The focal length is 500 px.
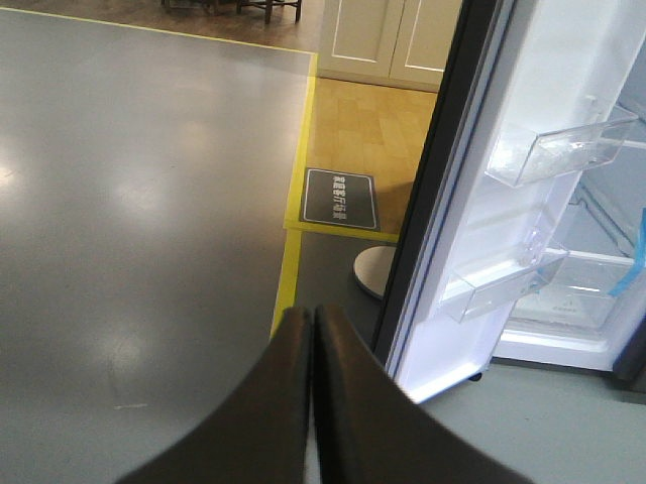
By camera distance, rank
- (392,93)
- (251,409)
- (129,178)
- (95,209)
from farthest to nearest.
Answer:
(392,93), (129,178), (95,209), (251,409)

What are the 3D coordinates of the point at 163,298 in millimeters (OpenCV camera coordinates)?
(-422, 224, 1418)

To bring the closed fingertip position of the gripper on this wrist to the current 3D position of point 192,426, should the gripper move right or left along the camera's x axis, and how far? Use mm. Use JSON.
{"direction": "left", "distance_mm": 261}

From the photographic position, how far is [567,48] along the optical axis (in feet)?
2.455

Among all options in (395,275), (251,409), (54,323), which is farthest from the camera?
(54,323)

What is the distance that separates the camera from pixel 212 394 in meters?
1.172

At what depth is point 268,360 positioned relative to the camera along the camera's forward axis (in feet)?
0.299

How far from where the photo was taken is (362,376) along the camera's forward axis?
8.6 centimetres

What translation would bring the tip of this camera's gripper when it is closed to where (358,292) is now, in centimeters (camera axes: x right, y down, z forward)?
(14.4, 19.3, 140.5)

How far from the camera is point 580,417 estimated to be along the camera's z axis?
4.053 ft

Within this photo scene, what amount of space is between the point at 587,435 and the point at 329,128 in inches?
72.40

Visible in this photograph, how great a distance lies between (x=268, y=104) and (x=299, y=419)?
2864mm

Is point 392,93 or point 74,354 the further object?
point 392,93

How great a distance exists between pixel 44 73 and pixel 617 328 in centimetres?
299.5

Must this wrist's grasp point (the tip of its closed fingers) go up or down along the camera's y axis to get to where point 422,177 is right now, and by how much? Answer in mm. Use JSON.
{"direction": "up", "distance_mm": 97}

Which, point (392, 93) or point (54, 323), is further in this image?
point (392, 93)

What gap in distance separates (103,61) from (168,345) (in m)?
2.475

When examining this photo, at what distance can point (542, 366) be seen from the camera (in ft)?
4.488

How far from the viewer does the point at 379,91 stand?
3275 mm

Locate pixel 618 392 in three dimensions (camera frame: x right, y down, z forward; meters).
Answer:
(0.805, 0.453, 1.317)

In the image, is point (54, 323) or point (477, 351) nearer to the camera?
point (477, 351)

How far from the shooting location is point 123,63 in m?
3.174

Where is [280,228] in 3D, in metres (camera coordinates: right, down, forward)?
(-0.113, 0.029, 1.785)

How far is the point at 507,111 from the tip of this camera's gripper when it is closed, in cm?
70.6

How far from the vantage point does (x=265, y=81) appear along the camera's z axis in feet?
10.427

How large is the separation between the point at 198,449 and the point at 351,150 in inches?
94.24

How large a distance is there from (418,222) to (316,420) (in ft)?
2.380
